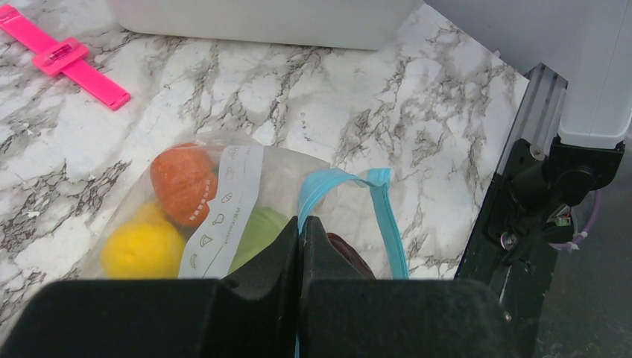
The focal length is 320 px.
how far from the bag at 165,245 are the gripper tips right now
15.4 cm

